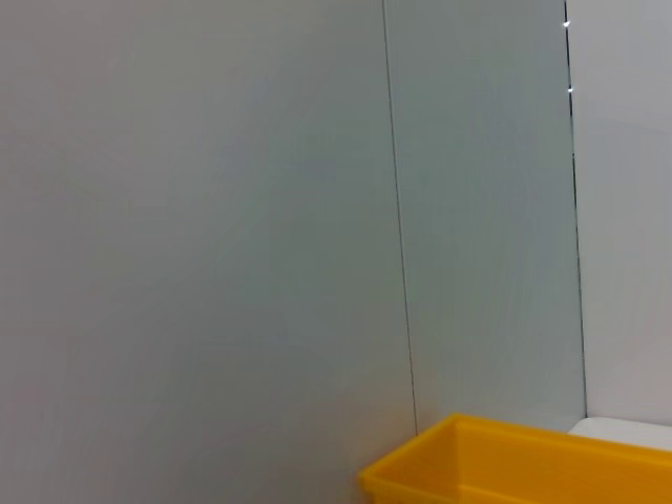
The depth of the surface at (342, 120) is forty-six centimetres.
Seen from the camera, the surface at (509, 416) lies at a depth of sixty-seven centimetres.
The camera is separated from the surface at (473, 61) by sixty-one centimetres.
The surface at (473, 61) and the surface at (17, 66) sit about forty-three centimetres from each other.
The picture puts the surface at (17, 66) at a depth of twenty-nine centimetres.
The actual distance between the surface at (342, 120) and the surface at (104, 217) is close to twenty centimetres.
